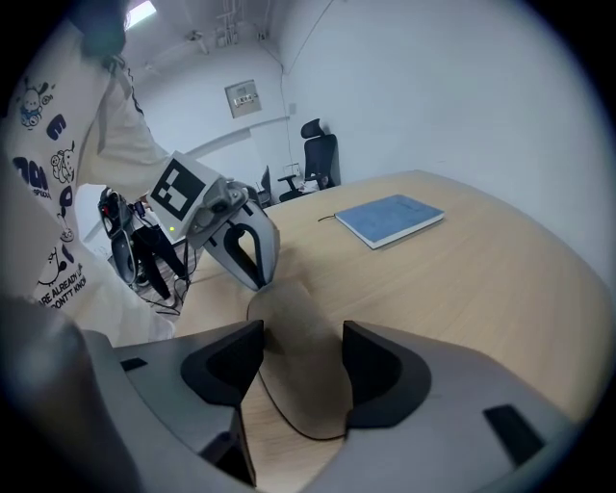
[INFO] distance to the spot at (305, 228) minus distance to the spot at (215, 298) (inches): 4
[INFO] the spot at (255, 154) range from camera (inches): 69
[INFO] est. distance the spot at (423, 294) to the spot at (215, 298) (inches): 13
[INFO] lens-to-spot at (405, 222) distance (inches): 10
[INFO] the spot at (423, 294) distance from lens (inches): 6
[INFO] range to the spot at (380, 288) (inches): 7
